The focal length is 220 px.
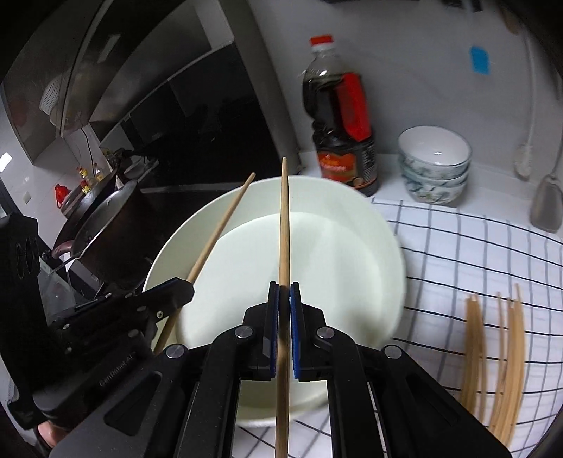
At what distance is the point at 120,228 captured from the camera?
0.26 meters

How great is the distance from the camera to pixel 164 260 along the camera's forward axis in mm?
264

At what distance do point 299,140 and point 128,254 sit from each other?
0.39 metres

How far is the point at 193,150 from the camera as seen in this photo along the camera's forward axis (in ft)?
1.47

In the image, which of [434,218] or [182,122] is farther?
[182,122]

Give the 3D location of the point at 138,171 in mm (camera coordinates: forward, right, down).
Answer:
(940, -781, -374)

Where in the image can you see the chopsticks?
(510, 366)

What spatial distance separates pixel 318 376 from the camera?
0.07 meters

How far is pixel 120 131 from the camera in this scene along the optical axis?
0.51 m

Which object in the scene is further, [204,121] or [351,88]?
[204,121]

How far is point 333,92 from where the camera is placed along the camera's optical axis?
0.23 meters

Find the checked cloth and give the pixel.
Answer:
(475, 247)

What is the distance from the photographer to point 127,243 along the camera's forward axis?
0.28 metres

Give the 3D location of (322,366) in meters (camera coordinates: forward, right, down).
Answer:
(0.066, 0.014, 0.044)

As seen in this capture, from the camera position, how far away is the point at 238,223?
0.33 metres

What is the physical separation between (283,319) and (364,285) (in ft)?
0.45

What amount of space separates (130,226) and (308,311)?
1.034 feet

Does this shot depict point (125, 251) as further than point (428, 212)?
Yes

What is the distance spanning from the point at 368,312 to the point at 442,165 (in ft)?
0.66
